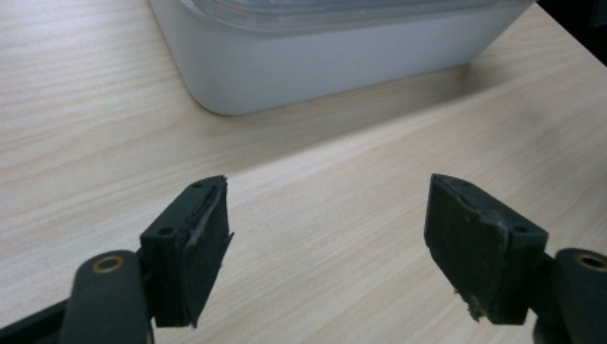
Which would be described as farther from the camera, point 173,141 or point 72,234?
point 173,141

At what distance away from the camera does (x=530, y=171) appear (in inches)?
10.73

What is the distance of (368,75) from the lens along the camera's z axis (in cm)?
23.7

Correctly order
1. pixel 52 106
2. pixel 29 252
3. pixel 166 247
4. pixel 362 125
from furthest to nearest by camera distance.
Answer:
pixel 362 125 > pixel 52 106 > pixel 29 252 > pixel 166 247

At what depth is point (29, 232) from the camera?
0.15 meters

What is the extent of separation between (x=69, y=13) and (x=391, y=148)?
249 mm

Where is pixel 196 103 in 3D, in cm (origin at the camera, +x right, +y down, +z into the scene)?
(-7.2, -4.6, 20.8)

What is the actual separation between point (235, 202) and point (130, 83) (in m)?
0.11

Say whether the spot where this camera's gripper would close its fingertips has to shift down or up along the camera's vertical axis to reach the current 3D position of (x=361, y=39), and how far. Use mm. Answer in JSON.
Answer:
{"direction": "up", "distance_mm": 89}

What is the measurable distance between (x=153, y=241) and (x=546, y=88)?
42.8cm

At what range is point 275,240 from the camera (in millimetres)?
180

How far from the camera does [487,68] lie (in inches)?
13.04

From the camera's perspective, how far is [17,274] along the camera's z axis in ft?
0.46

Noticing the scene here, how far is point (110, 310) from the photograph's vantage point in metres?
0.05

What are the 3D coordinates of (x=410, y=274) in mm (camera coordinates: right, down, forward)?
(66, 64, 193)

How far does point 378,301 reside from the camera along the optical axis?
0.590 ft

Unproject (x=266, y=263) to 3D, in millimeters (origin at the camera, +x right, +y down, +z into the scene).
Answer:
(-20, 50, 172)

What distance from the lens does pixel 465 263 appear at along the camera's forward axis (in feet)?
0.26

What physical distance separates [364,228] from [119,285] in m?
0.16

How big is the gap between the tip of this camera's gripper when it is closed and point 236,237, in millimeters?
82

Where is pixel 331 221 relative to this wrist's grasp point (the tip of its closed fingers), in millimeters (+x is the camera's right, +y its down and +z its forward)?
(8, 23, 82)

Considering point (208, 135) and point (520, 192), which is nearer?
point (208, 135)

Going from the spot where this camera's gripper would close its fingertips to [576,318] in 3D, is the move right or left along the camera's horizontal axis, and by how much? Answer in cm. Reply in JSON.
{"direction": "right", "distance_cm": 3.6}

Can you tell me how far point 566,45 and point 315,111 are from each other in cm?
40.7

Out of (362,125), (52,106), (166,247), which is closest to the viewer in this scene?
(166,247)

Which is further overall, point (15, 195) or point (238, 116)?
point (238, 116)

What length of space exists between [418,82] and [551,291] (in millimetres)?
255
